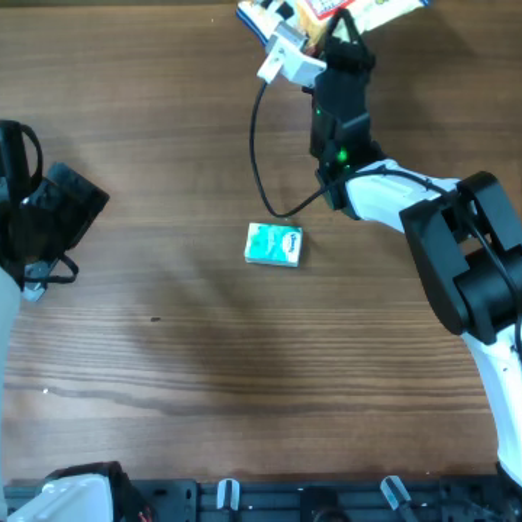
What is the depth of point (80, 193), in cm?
68.6
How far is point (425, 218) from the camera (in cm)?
58.2
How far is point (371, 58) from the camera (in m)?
0.814
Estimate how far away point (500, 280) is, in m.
0.581
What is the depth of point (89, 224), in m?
0.681
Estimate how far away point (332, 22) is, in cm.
85.9
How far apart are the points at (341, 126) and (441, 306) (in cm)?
23.8
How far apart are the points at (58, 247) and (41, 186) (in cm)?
6.5
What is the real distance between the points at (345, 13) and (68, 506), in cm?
67.2
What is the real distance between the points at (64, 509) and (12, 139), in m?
0.323
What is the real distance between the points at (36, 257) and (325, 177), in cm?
35.0
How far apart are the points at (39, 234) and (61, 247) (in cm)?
7.7
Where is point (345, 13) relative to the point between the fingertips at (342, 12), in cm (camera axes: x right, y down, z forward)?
0.3, 0.4, -0.6
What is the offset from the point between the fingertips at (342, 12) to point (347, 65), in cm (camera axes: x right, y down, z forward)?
0.1, 8.7, -5.4
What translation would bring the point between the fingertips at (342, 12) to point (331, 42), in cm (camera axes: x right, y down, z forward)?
-2.0, 6.6, -7.7
